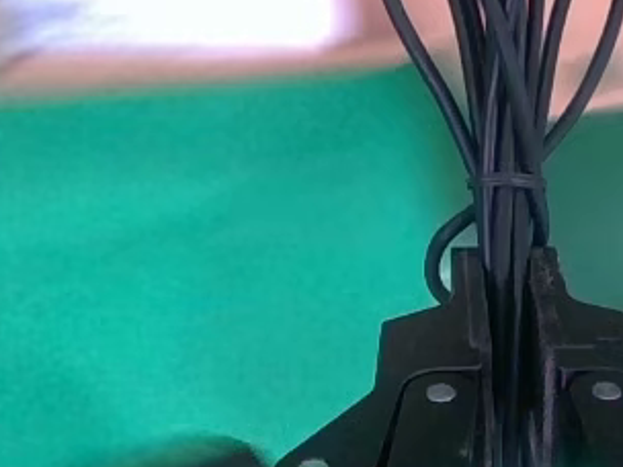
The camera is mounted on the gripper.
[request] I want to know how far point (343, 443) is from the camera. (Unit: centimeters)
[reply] 10.7
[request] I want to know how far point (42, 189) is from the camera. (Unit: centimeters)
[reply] 36.4
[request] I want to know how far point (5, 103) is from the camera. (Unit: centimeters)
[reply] 35.8
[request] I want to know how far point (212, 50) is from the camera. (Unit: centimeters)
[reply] 39.2
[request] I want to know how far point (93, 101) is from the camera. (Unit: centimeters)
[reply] 37.5
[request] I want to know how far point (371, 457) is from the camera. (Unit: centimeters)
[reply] 10.4
